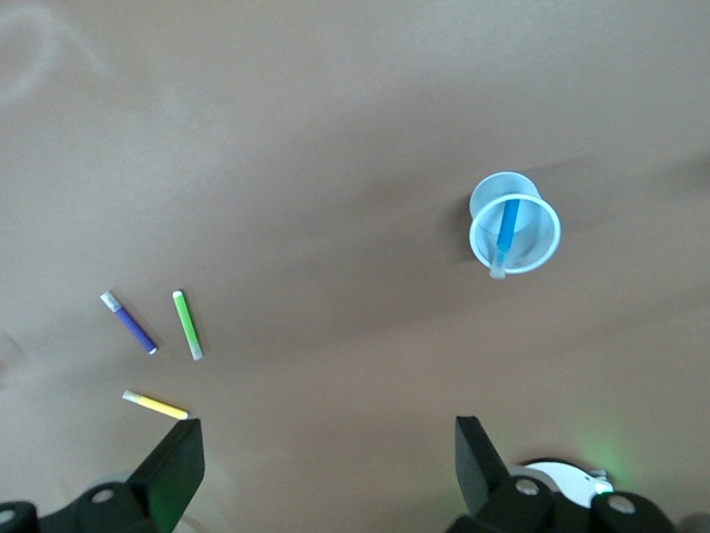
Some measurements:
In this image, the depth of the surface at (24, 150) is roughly 64 cm.
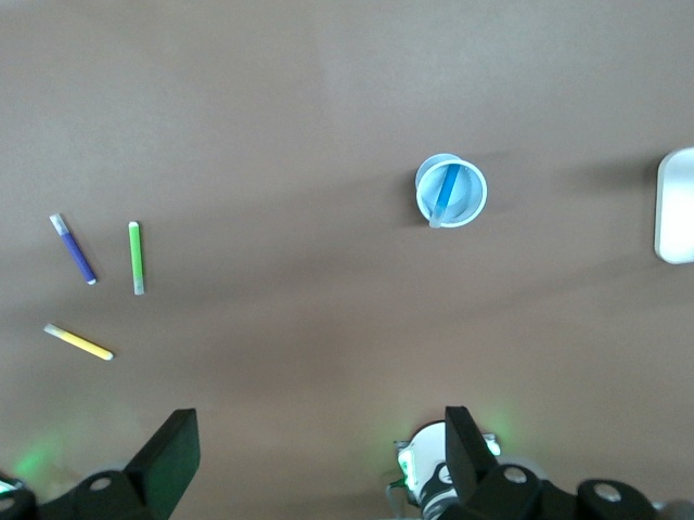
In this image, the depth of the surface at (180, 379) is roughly 81 cm.
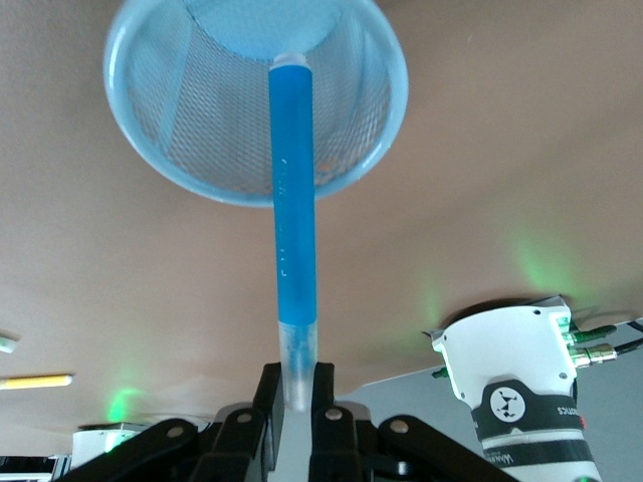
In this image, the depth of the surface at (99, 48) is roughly 19 cm.
